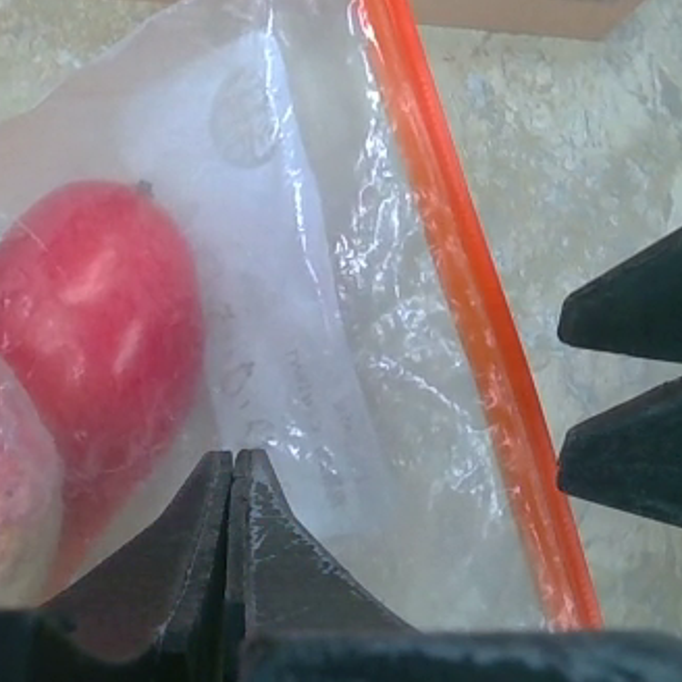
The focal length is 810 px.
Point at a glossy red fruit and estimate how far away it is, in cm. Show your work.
Position in the image: (86, 298)
Edge pixels: (36, 204), (153, 463)
Apparent size = sqrt((153 - 36)**2 + (463 - 204)**2) = 284 px
True size ~ 7.2 cm
Depth = focal length * true size / apparent size = 810 * 7.2 / 284 = 20.5 cm
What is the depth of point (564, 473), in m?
0.14
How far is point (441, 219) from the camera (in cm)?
18.5
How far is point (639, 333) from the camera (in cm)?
19.4
